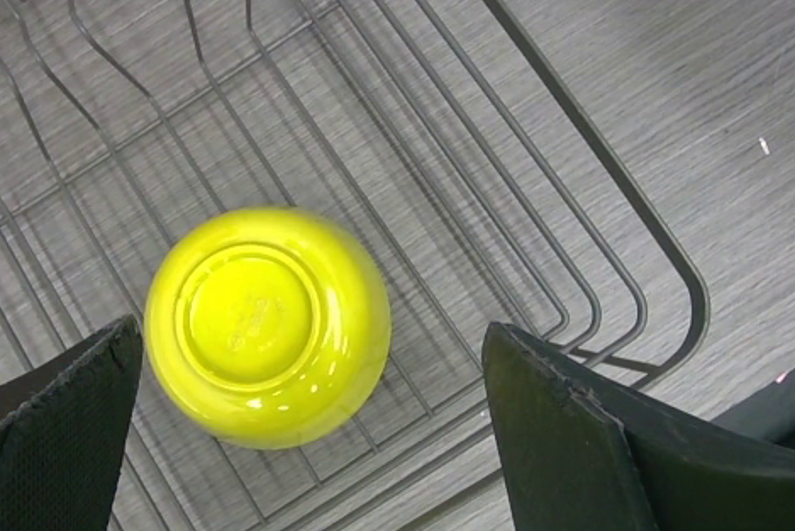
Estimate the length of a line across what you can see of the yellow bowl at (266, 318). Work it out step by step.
True span ≈ 9.8 cm
Edge pixels: (267, 207), (267, 447)
Span in the image = 447 − 207 = 240 px
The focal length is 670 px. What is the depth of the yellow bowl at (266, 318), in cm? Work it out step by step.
Depth = focal length × true span ÷ span in the image = 670 × 9.8 ÷ 240 = 27.4 cm
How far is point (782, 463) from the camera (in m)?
0.072
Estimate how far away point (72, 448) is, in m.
0.109
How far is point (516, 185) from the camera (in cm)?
33.1
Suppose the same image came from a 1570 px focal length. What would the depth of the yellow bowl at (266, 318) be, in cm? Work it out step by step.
Depth = focal length × true span ÷ span in the image = 1570 × 9.8 ÷ 240 = 64.1 cm
